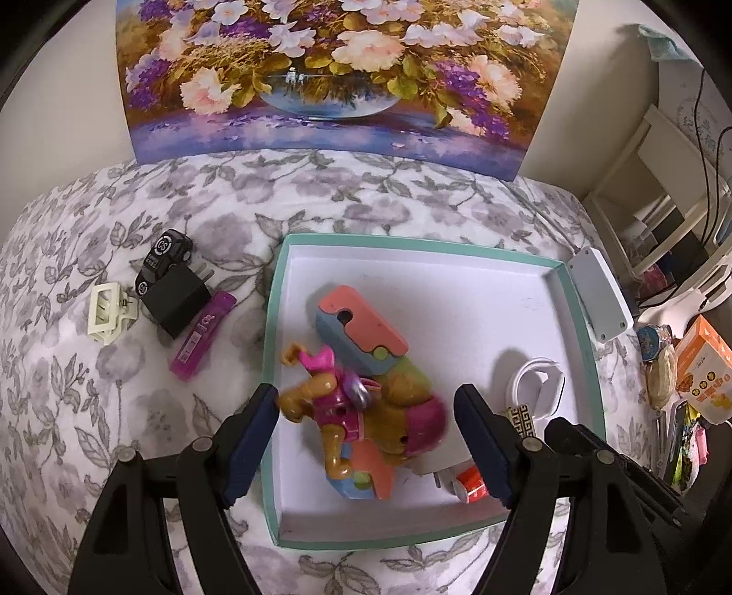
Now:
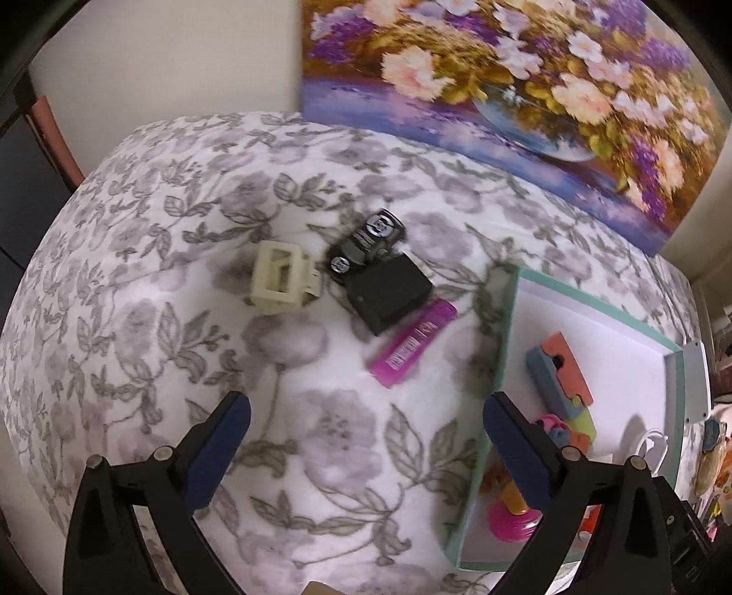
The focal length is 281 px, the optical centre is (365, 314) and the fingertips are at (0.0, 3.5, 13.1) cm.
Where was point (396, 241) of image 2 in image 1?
[185, 253]
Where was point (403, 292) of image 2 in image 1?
[175, 296]
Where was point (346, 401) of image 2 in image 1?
[162, 399]
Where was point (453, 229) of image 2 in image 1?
[237, 224]
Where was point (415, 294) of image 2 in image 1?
[185, 295]
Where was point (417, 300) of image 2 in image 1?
[191, 299]
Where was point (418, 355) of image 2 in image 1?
[206, 346]
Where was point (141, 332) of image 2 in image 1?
[42, 384]
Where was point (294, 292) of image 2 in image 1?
[113, 321]
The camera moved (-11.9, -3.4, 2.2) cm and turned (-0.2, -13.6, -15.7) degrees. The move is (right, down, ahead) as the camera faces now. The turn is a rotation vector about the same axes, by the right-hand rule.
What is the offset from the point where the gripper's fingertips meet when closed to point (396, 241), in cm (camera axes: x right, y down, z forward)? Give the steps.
In image 1: (185, 253)
Lens distortion: too large to triangulate
Estimated depth ≈ 22.5 cm
Right of the camera ≈ 2.6 cm
Down from the camera ≈ -6.0 cm
Offset = (right, down, depth) - fingertips = (2.6, -6.0, 22.5) - (0.0, 3.5, 13.1) = (2.6, -9.5, 9.4) cm
Between the fingers? no
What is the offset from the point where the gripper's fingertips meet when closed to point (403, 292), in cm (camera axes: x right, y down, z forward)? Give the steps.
In image 1: (175, 296)
Lens distortion: too large to triangulate
Estimated depth ≈ 19.5 cm
Right of the camera = (x - centre x) · depth / focal length = (403 - 365) · 19.5 / 281 = 2.6 cm
Down from the camera = (y - centre y) · depth / focal length = (292 - 314) · 19.5 / 281 = -1.5 cm
Offset = (right, down, depth) - fingertips = (2.6, -1.5, 19.5) - (0.0, 3.5, 13.1) = (2.6, -5.0, 6.4) cm
Between the fingers? no
